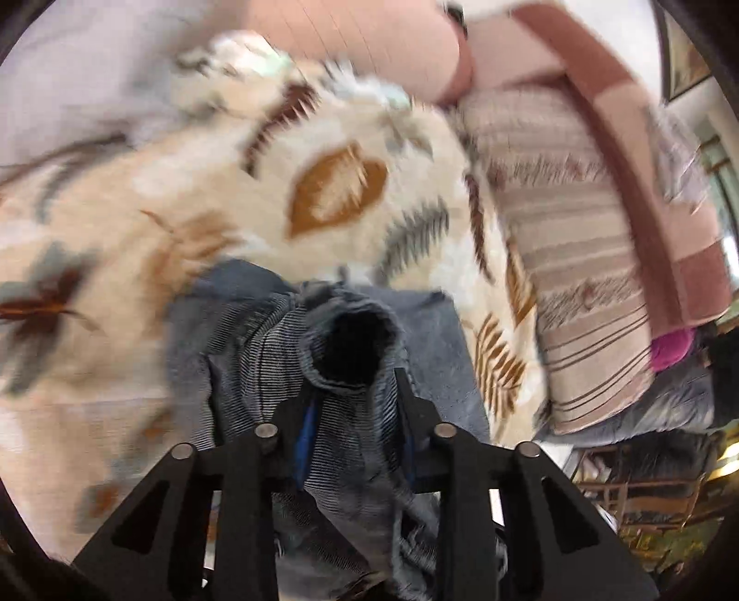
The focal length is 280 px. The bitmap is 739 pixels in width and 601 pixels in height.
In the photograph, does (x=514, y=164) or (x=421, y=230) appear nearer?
(x=421, y=230)

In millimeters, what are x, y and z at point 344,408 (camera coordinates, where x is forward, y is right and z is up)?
(109, -5, -41)

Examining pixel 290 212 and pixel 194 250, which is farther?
pixel 290 212

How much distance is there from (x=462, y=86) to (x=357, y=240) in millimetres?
536

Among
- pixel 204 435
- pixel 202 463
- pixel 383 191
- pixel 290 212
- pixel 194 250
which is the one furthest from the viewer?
pixel 383 191

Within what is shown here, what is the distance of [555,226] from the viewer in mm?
407

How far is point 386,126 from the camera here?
36.4 centimetres

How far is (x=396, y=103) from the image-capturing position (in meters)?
0.404

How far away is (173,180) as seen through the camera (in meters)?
0.192

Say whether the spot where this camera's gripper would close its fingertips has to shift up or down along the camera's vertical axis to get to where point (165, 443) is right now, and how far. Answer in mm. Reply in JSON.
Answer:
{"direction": "down", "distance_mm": 60}

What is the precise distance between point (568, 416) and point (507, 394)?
0.645 ft

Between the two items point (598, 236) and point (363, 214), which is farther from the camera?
point (598, 236)

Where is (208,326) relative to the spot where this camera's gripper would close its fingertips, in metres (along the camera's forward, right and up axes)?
(0.039, -0.097, 0.021)

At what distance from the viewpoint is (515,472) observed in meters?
0.061

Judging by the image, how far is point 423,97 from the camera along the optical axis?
47.3 centimetres

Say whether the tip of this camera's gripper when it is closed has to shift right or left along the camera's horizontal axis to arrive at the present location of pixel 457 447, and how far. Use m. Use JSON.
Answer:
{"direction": "right", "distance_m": 0.028}

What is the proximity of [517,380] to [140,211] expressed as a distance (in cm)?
48.5

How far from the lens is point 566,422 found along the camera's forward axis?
384 millimetres

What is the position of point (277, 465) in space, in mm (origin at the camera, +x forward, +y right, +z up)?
(68, -22, -44)

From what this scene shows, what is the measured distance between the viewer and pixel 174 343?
0.543 ft

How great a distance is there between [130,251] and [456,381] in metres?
0.319

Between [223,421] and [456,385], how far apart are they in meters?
0.220

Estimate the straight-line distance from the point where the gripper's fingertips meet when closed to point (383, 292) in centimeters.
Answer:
14.5

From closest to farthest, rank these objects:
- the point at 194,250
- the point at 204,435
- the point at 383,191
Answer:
the point at 204,435 → the point at 194,250 → the point at 383,191

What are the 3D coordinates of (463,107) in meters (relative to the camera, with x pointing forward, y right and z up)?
(0.482, 0.232, 0.433)

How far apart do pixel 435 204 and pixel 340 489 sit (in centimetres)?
36.1

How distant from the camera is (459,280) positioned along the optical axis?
34.6cm
